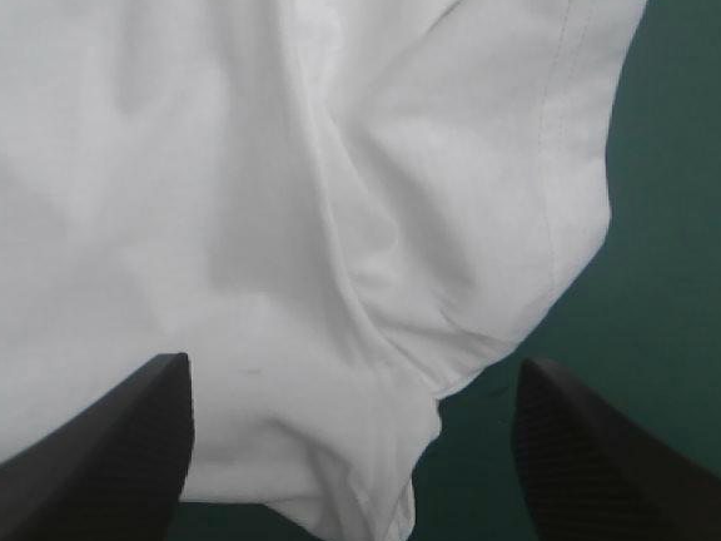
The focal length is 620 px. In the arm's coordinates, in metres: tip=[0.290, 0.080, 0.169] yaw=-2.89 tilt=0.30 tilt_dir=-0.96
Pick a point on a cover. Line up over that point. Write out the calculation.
Cover: at (223, 242)
Where the gripper would land: (377, 314)
Error right in the image ≈ -0.054 m
Error up in the image ≈ 0.022 m
Image right, in the arm's axes = (cos(yaw), sin(yaw)) = (cos(-2.89), sin(-2.89)) = (-0.969, -0.249)
Image up, in the arm's axes = (-sin(yaw), cos(yaw)) = (0.249, -0.969)
Move = error right × image right + error up × image up = -0.054 × (-0.969, -0.249) + 0.022 × (0.249, -0.969) = (0.058, -0.008) m
New position = tip + move = (0.290, 0.080) + (0.058, -0.008) = (0.348, 0.072) m
Distance to move = √(0.058² + (-0.008)²) = 0.059 m
Lined up to begin with (within 0.02 m)? 0.059 ≥ 0.02, so no
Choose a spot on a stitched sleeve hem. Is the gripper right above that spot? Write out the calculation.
Stitched sleeve hem: at (573, 218)
Where the gripper would land: (377, 314)
Error right in the image ≈ 0.061 m
Error up in the image ≈ 0.034 m
Image right, in the arm's axes = (cos(yaw), sin(yaw)) = (cos(-2.89), sin(-2.89)) = (-0.969, -0.249)
Image up, in the arm's axes = (-sin(yaw), cos(yaw)) = (0.249, -0.969)
Move = error right × image right + error up × image up = 0.061 × (-0.969, -0.249) + 0.034 × (0.249, -0.969) = (-0.051, -0.048) m
New position = tip + move = (0.290, 0.080) + (-0.051, -0.048) = (0.239, 0.032) m
Distance to move = √((-0.051)² + (-0.048)²) = 0.070 m
Lined up (within 0.02 m)? 0.070 ≥ 0.02, so no
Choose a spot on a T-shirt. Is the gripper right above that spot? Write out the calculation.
T-shirt: at (198, 155)
Where the gripper would land: (377, 314)
Error right in the image ≈ -0.062 m
Error up in the image ≈ 0.052 m
Image right, in the arm's axes = (cos(yaw), sin(yaw)) = (cos(-2.89), sin(-2.89)) = (-0.969, -0.249)
Image up, in the arm's axes = (-sin(yaw), cos(yaw)) = (0.249, -0.969)
Move = error right × image right + error up × image up = -0.062 × (-0.969, -0.249) + 0.052 × (0.249, -0.969) = (0.073, -0.035) m
New position = tip + move = (0.290, 0.080) + (0.073, -0.035) = (0.363, 0.045) m
Distance to move = √(0.073² + (-0.035)²) = 0.081 m
Lined up (within 0.02 m)? 0.081 ≥ 0.02, so no
